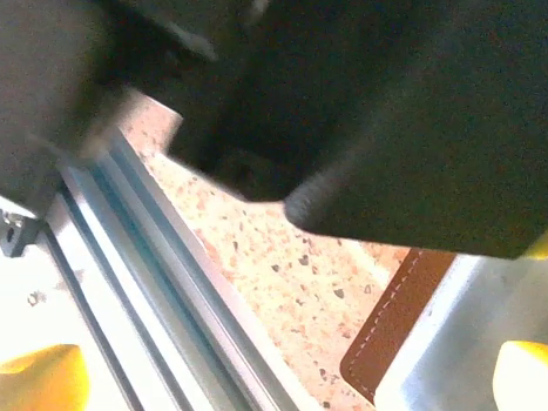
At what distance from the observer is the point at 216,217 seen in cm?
18.2

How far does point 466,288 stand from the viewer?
4.49 inches

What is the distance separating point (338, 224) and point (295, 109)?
0.017 metres

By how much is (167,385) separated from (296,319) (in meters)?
0.079

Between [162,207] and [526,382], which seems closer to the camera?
[526,382]

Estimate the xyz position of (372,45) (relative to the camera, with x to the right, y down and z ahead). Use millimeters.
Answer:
(13, -21, 58)

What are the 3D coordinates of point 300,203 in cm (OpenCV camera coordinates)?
(0.4, 0.0, 6.6)

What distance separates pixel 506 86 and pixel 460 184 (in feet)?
0.046

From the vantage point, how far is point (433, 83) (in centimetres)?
5.5

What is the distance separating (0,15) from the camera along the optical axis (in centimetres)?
3.5

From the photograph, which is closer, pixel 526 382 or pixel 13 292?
pixel 526 382

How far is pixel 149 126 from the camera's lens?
209 mm

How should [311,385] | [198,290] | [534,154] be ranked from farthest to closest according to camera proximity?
[198,290]
[311,385]
[534,154]

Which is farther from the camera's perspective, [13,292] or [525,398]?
[13,292]

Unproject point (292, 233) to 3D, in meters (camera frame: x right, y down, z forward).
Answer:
(0.007, 0.009, 0.159)

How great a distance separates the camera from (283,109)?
0.063m

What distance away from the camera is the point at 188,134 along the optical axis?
0.064 meters

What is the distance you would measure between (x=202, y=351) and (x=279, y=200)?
141 millimetres

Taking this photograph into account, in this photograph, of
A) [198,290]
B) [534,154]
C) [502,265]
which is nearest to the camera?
[534,154]

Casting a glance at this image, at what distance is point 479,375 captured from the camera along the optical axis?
0.112m

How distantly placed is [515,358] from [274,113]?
6.5 cm

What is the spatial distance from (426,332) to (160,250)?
12.9 centimetres

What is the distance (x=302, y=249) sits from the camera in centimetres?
15.7
